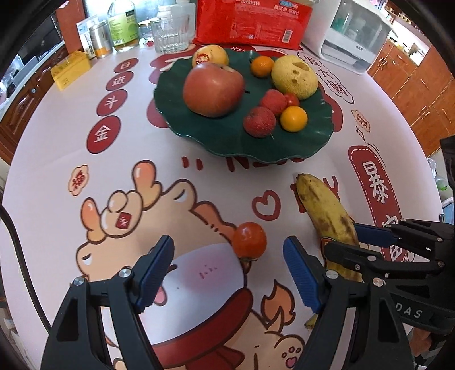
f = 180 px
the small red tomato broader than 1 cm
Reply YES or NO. YES
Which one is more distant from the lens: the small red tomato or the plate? The plate
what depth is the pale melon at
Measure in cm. About 17.4 cm
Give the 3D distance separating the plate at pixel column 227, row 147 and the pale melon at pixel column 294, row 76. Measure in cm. About 13.6 cm
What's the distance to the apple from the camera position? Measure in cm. About 14.7 cm
